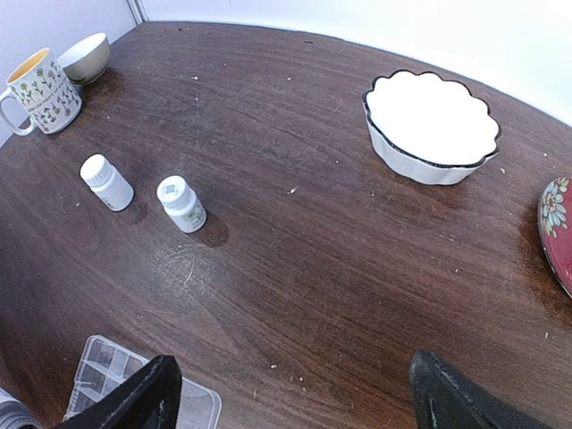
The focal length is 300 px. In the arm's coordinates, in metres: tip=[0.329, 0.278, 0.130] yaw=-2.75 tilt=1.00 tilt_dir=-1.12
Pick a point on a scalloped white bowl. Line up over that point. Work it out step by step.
Scalloped white bowl: at (433, 133)
Spot straight below the gripper: (310, 381)
Offset right in the image ≈ 0.141 m
Offset up in the image ≈ 0.220 m
Image right, in the arm's axes = (cos(yaw), sin(yaw)) = (cos(-2.75), sin(-2.75)) = (-0.924, -0.382)
Image up, in the arm's axes = (-sin(yaw), cos(yaw)) = (0.382, -0.924)
Move = offset right × image right + offset up × image up = 0.141 × (-0.924, -0.382) + 0.220 × (0.382, -0.924) = (-0.046, -0.257) m
Goal = tip + move = (0.329, 0.278) + (-0.046, -0.257) = (0.283, 0.021) m
Distance to move = √((-0.046)² + (-0.257)²) = 0.261 m
Lined up before the move (within 0.02 m)? 0.261 ≥ 0.02, so no
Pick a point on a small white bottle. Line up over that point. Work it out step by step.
Small white bottle: at (98, 173)
Spot straight below the gripper: (310, 381)
Offset right in the image ≈ -0.184 m
Offset up in the image ≈ 0.158 m
Image right, in the arm's axes = (cos(yaw), sin(yaw)) = (cos(-2.75), sin(-2.75)) = (-0.924, -0.382)
Image up, in the arm's axes = (-sin(yaw), cos(yaw)) = (0.382, -0.924)
Move = offset right × image right + offset up × image up = -0.184 × (-0.924, -0.382) + 0.158 × (0.382, -0.924) = (0.230, -0.076) m
Goal = tip + move = (0.329, 0.278) + (0.230, -0.076) = (0.559, 0.202) m
Distance to move = √(0.230² + (-0.076)²) = 0.242 m
Lined up before the move (within 0.02 m)? 0.242 ≥ 0.02, so no
